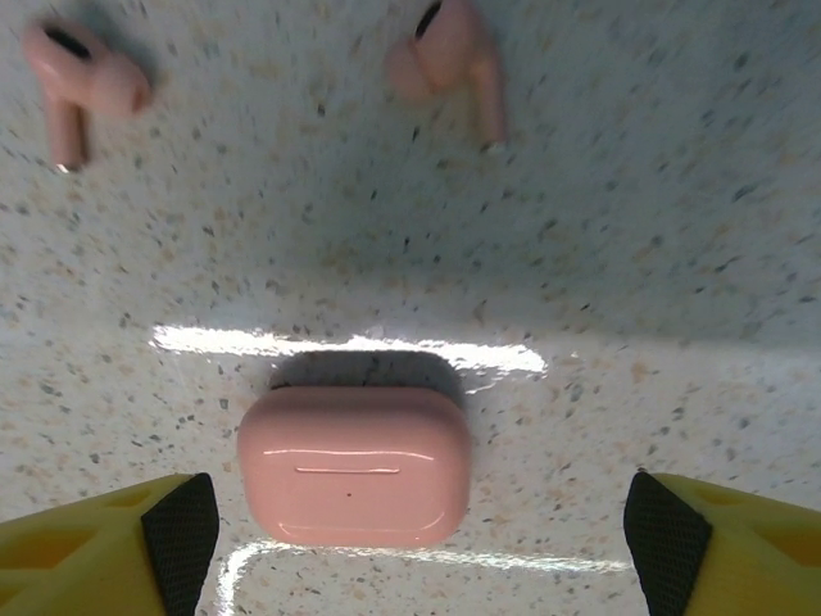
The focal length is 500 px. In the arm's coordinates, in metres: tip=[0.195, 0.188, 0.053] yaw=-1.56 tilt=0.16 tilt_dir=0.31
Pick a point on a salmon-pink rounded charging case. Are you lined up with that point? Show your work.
Salmon-pink rounded charging case: pixel (363, 467)
Where the gripper would land: (424, 421)
Error right in the image ~ -0.015 m
Error up in the image ~ -0.011 m
Image right, in the arm's axes = (cos(yaw), sin(yaw)) = (cos(-1.56), sin(-1.56)) = (0.011, -1.000)
Image up, in the arm's axes = (-sin(yaw), cos(yaw)) = (1.000, 0.011)
Move = error right * image right + error up * image up = -0.015 * (0.011, -1.000) + (-0.011) * (1.000, 0.011) = (-0.011, 0.015) m
Target = tip + move = (0.195, 0.188) + (-0.011, 0.015) = (0.184, 0.203) m
Distance to move = sqrt((-0.011)**2 + 0.015**2) = 0.019 m
Lined up (within 0.02 m)? 0.019 < 0.02, so yes
